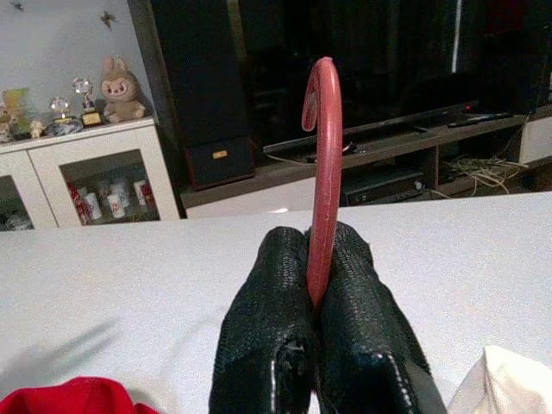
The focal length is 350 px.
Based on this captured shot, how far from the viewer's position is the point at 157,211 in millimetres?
1181

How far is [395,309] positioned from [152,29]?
1.270 meters

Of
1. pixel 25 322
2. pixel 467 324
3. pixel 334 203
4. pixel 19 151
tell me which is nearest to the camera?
pixel 334 203

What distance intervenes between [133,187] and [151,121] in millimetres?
263

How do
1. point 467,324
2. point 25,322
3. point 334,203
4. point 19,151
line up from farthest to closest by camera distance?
point 19,151 > point 25,322 > point 467,324 > point 334,203

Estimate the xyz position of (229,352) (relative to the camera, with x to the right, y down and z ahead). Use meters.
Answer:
(-0.008, 0.026, 0.061)

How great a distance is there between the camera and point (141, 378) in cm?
29.5

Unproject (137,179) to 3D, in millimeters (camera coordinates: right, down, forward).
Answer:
(-473, -76, 1162)

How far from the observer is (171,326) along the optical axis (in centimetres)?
36.3

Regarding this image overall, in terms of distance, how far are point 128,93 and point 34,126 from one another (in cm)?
33.8

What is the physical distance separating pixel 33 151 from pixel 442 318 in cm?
114.1

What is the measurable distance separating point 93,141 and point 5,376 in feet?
2.785

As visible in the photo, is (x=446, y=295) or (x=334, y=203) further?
(x=446, y=295)

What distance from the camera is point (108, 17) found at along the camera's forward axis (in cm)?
127.6

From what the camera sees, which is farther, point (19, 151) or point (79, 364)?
point (19, 151)

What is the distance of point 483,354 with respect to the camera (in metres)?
0.256

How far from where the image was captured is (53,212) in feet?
3.496

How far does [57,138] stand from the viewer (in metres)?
1.019

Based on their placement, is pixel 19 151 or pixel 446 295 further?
pixel 19 151

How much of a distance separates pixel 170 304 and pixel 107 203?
0.894 m

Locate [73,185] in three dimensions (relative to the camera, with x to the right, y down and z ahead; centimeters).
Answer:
(-64.3, -5.5, 108.2)

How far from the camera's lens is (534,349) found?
0.255 meters

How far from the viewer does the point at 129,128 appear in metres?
1.068
